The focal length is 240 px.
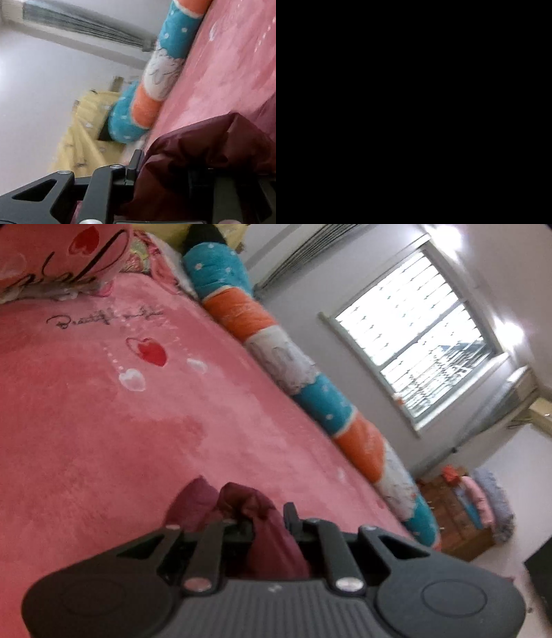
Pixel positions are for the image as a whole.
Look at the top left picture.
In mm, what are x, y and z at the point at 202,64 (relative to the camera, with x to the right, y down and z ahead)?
(179, -134, 636)

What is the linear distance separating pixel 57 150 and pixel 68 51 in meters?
1.14

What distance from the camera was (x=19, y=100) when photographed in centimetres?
182.1

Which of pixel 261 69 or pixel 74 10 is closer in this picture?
pixel 261 69

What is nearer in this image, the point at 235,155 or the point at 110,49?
the point at 235,155

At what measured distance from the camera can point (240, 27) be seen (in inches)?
16.58

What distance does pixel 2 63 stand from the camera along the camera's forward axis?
1992mm

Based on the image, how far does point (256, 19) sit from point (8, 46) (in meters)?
2.45

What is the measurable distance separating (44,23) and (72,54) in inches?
18.19

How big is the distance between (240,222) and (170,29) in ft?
2.94

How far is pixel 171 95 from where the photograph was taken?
0.96 meters

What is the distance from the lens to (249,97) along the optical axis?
0.34 meters

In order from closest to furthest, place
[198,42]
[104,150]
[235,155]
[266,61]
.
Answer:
[235,155] → [266,61] → [198,42] → [104,150]

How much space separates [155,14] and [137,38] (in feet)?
0.96

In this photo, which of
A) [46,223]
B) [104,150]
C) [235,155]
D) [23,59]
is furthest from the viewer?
[23,59]

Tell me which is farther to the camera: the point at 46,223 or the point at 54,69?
the point at 54,69

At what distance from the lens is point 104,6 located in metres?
2.15

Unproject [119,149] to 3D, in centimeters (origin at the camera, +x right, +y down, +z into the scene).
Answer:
(-12.9, 25.0, 157.8)

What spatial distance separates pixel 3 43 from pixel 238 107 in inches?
98.80

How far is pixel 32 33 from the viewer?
2335mm

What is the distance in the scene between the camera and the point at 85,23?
2174mm

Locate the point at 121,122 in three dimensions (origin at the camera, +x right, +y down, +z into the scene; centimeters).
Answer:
(-9.5, 5.6, 134.4)

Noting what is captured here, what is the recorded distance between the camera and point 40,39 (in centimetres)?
235.0
